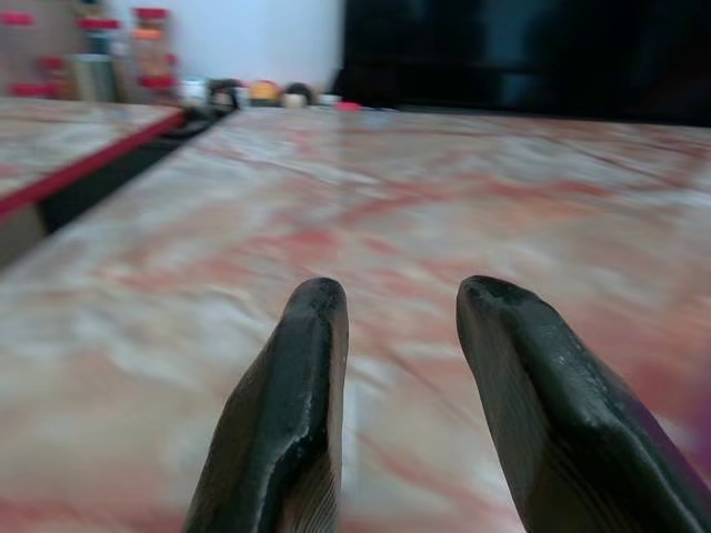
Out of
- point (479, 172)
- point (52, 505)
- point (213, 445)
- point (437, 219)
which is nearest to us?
point (213, 445)

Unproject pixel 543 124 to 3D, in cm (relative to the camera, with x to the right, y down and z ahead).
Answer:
(35.6, -26.8, 87.2)

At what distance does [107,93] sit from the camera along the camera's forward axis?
115.4 cm

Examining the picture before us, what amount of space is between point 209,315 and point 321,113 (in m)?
0.71

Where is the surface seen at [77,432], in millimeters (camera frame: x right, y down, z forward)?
(-122, 73, 193)

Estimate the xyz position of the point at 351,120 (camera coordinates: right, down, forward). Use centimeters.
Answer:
(-1.6, -27.9, 88.0)

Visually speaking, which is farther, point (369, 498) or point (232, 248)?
point (232, 248)

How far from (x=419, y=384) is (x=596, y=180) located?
38.9cm

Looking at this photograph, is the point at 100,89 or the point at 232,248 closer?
the point at 232,248

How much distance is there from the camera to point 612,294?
29.4 centimetres

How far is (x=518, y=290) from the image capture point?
0.09 metres

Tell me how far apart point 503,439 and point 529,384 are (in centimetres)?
1.8

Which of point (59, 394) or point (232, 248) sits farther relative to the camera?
point (232, 248)

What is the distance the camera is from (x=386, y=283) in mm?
299

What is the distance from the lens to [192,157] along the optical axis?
545 mm

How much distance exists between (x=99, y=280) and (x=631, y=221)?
17.00 inches

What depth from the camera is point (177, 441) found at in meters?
0.19

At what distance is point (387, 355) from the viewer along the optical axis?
0.24 metres

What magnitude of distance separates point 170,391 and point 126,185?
0.31 m

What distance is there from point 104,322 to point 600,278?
0.32 meters

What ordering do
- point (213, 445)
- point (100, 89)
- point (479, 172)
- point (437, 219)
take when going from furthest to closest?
point (100, 89), point (479, 172), point (437, 219), point (213, 445)

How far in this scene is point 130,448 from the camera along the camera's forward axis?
7.35 inches

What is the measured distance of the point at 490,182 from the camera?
0.48 meters
